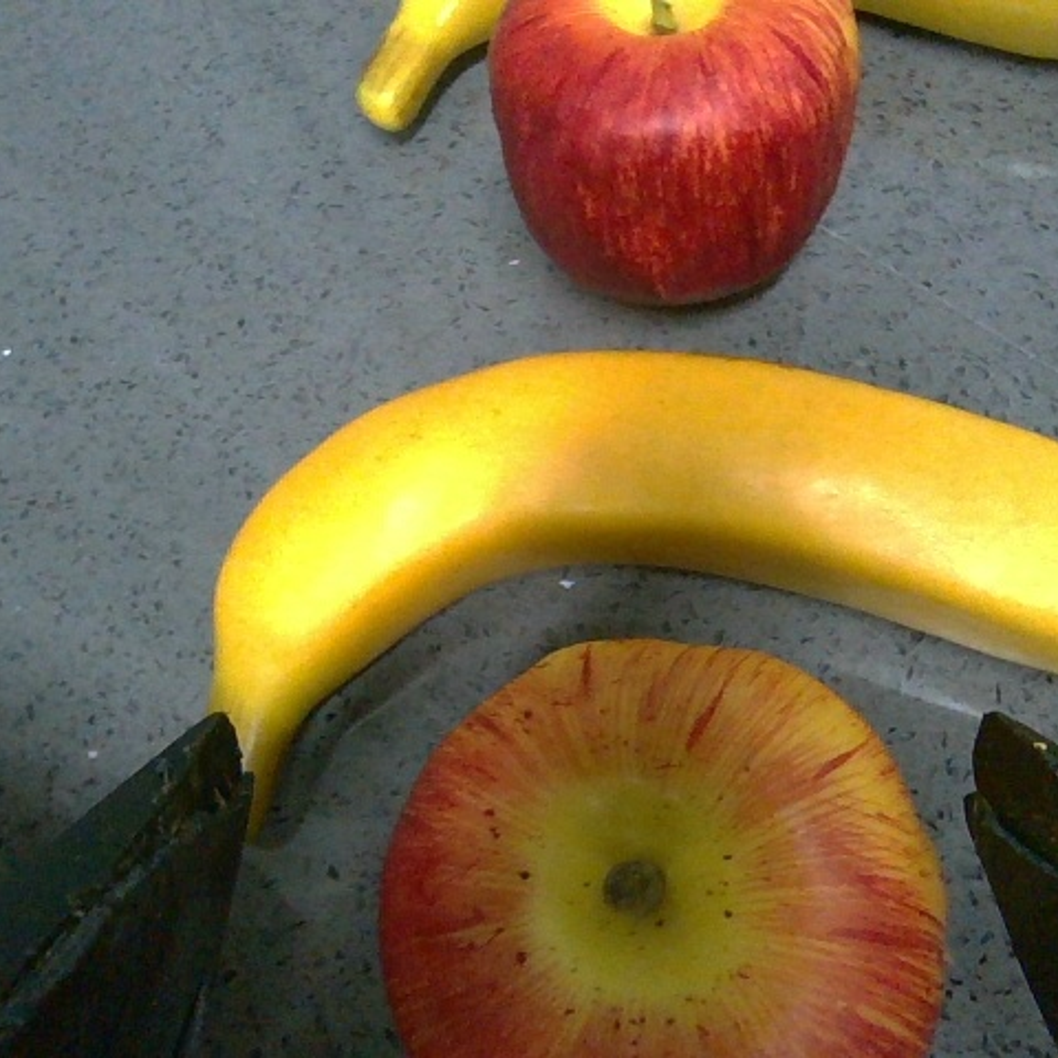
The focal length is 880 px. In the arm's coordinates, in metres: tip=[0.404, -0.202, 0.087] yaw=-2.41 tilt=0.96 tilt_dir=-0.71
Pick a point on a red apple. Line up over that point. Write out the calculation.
Red apple: at (662, 882)
Going straight down, the gripper lands at: (590, 732)
Gap right in the image ≈ 0.008 m
Gap up in the image ≈ -0.017 m
Image right, in the arm's axes = (cos(yaw), sin(yaw)) = (cos(-2.41), sin(-2.41)) = (-0.744, -0.668)
Image up, in the arm's axes = (-sin(yaw), cos(yaw)) = (0.668, -0.744)
Move = gap right · image right + gap up · image up = 0.008 · (-0.744, -0.668) + (-0.017) · (0.668, -0.744) = (-0.017, 0.007) m
New position = tip + move = (0.404, -0.202) + (-0.017, 0.007) = (0.387, -0.195) m
Distance to move = √((-0.017)² + 0.007²) = 0.018 m
Lined up already (within 0.02 m)? 0.018 < 0.02, so yes
